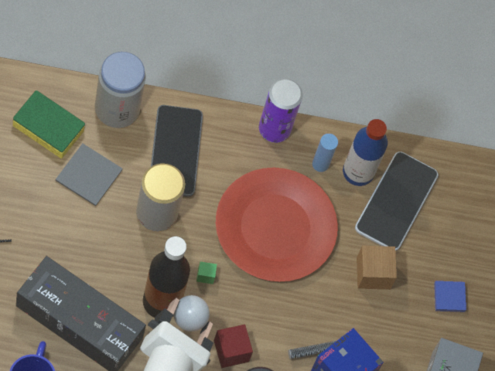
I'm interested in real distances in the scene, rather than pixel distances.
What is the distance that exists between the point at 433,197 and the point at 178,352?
22.92 inches

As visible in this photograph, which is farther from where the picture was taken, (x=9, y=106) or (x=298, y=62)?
(x=298, y=62)

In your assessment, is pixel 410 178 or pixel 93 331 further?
pixel 410 178

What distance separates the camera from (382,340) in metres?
3.35

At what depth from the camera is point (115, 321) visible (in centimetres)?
324.1

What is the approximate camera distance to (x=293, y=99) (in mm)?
3345

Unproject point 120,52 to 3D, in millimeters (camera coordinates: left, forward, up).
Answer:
(197, 3334, 205)

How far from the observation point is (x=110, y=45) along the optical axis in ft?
14.88

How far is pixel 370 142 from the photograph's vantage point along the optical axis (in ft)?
10.90

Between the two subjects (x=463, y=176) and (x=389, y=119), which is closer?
(x=463, y=176)

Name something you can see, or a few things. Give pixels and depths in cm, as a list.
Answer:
- phone (179,141): 343.1 cm
- jar (120,90): 331.1 cm

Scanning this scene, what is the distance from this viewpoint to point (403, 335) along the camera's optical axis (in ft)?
11.01

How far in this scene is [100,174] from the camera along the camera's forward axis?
339.5cm

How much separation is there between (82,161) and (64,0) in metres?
1.22

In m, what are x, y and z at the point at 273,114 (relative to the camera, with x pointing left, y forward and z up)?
(-0.040, 3.369, 0.112)

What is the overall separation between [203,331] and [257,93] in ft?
4.63

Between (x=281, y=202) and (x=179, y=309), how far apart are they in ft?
1.08

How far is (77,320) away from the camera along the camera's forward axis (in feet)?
10.61
